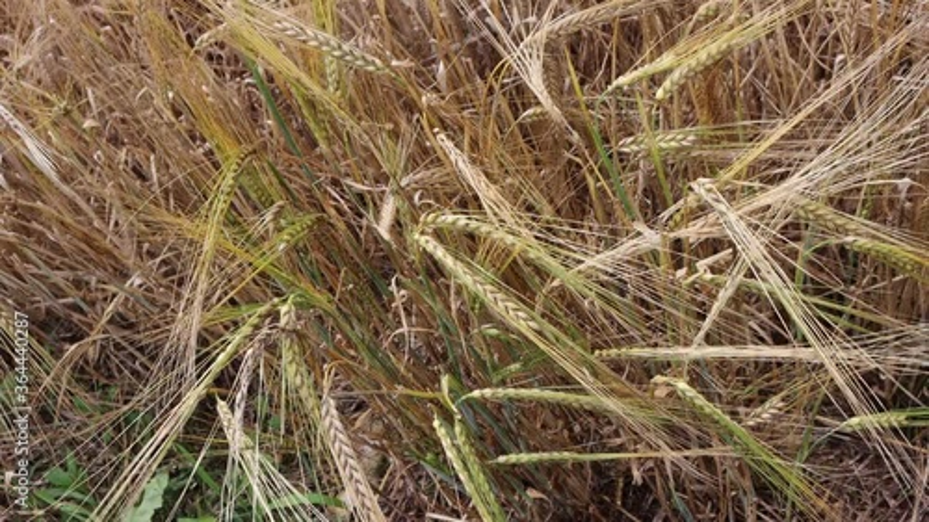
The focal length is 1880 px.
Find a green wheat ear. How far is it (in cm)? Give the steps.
Pixel: (753, 450)
Edge pixels: (658, 376), (831, 511)
Span in pixels = sqrt((831 - 658)^2 + (511 - 376)^2) = 219 px
Actual span: about 15.1 cm
Depth = focal length * actual span / span in pixels = 1880 * 15.1 / 219 = 129.6 cm
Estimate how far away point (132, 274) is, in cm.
173.3
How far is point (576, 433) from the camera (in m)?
1.517
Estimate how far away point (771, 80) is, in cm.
156.7
